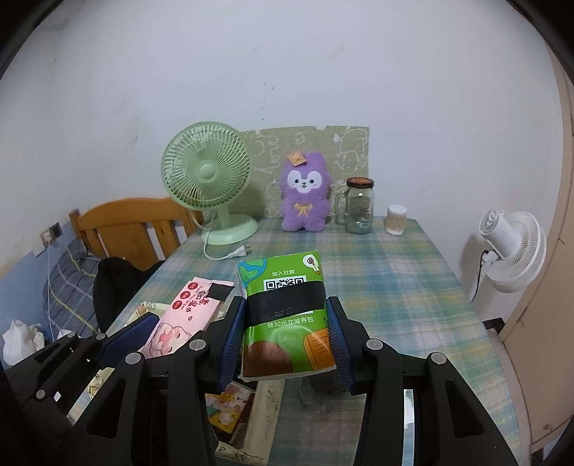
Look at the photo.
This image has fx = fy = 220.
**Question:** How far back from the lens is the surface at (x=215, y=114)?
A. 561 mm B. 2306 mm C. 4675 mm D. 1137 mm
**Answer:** A. 561 mm

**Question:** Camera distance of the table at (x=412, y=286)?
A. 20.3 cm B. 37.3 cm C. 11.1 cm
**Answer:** B. 37.3 cm

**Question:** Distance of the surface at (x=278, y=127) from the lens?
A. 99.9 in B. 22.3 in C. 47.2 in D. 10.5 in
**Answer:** B. 22.3 in

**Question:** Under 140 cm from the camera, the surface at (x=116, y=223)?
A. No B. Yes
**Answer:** B. Yes

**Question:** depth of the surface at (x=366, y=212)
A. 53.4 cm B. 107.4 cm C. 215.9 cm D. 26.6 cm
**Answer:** A. 53.4 cm

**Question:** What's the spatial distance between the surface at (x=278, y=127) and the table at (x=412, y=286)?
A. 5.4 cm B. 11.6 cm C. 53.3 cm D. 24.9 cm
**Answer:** C. 53.3 cm

